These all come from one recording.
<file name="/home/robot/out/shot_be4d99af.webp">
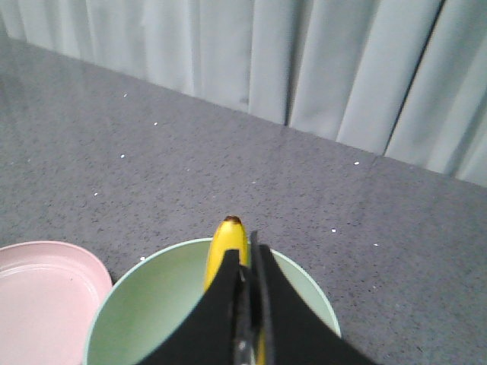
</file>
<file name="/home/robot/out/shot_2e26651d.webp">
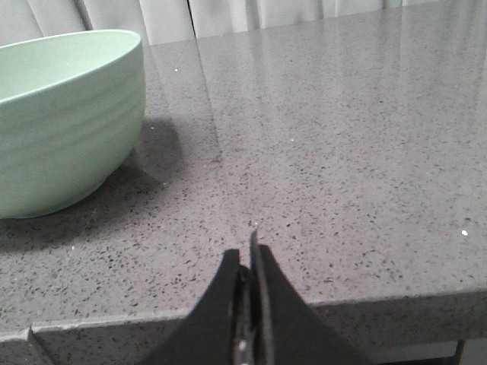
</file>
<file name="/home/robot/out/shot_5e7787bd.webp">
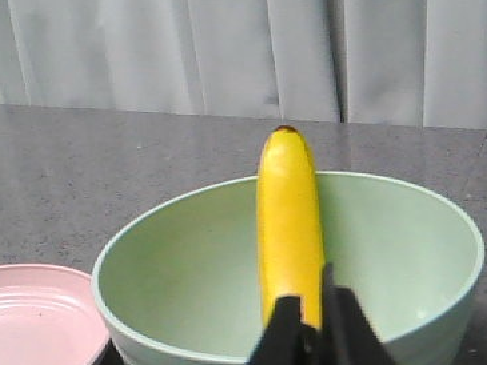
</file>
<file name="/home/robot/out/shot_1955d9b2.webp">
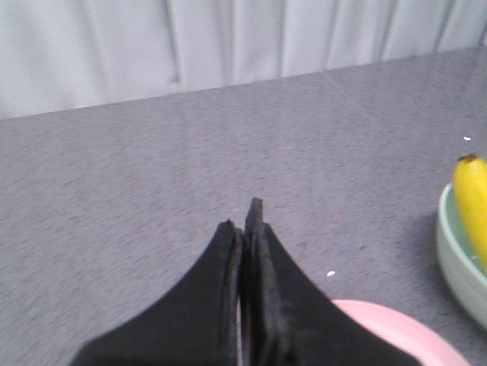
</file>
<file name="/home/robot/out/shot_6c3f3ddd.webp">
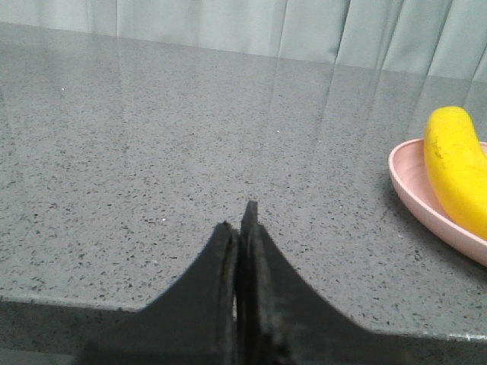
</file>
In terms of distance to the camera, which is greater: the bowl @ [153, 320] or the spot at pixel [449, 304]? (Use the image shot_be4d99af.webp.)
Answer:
the spot at pixel [449, 304]
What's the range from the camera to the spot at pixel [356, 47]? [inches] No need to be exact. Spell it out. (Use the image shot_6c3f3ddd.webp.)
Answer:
twenty-nine inches
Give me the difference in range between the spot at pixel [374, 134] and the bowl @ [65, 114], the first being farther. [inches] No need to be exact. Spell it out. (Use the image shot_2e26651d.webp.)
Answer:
four inches
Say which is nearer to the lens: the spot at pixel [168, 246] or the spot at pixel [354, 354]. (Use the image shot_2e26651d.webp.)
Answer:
the spot at pixel [354, 354]
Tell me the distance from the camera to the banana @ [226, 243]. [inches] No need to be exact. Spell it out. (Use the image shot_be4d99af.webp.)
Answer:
thirteen inches
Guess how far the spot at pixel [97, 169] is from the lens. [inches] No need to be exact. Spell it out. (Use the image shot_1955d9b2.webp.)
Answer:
twenty-one inches
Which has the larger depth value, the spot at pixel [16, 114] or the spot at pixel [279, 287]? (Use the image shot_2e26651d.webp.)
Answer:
the spot at pixel [16, 114]
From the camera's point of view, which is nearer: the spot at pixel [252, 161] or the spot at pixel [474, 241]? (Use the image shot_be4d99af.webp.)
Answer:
the spot at pixel [474, 241]
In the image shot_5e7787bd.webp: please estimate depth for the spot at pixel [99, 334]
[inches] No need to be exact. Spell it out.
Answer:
seventeen inches
